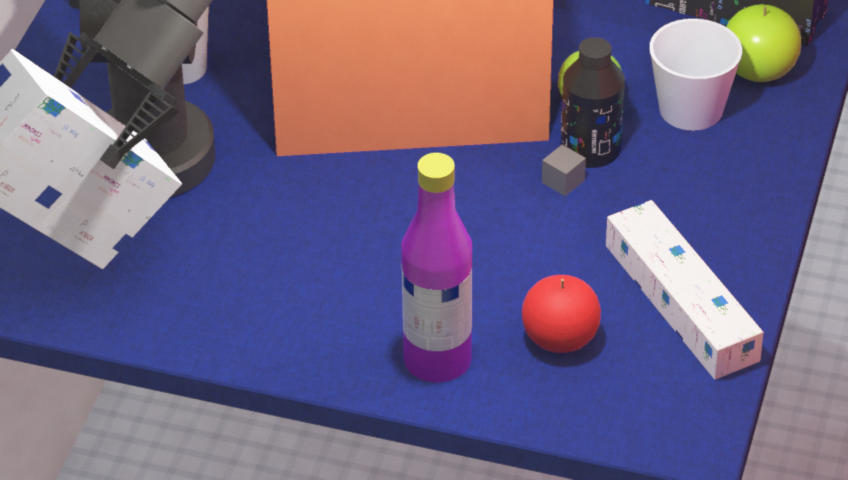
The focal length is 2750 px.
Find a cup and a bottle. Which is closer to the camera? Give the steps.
Cup: pixel (694, 71), depth ≈ 266.9 cm
Bottle: pixel (437, 279), depth ≈ 231.9 cm
Comparison: 231.9 < 266.9
Answer: bottle
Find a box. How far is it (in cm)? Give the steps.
Location: (684, 289)
Endpoints: (658, 309), (708, 269)
Size in pixels = √((708 − 658)² + (309 − 269)²) = 64 px
Actual size ≈ 5.7 cm
Distance = focal length × actual size / size in pixels = 2750 × 5.7 / 64 = 244.9 cm
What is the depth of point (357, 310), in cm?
247.2
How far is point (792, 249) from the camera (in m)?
2.52
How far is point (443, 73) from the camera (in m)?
2.56
